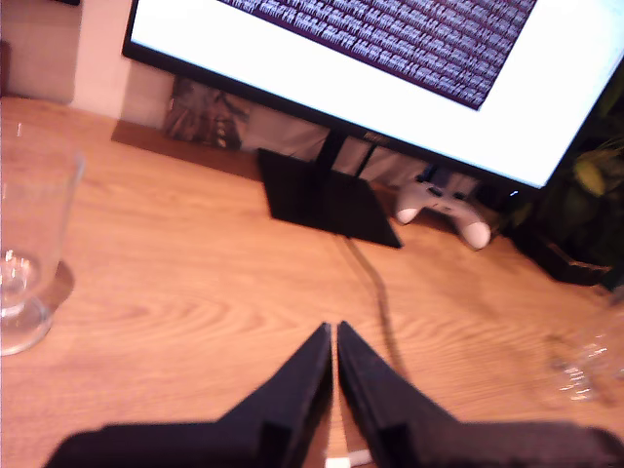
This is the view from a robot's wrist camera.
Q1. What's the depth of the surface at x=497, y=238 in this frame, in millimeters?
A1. approx. 772 millimeters

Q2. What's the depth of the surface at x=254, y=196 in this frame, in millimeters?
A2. approx. 525 millimeters

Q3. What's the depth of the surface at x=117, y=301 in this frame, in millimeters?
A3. approx. 313 millimeters

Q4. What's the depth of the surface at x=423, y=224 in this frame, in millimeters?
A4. approx. 680 millimeters

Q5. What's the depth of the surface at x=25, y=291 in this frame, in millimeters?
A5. approx. 237 millimeters

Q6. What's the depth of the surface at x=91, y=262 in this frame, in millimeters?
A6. approx. 332 millimeters

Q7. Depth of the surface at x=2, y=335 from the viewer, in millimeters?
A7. approx. 257 millimeters

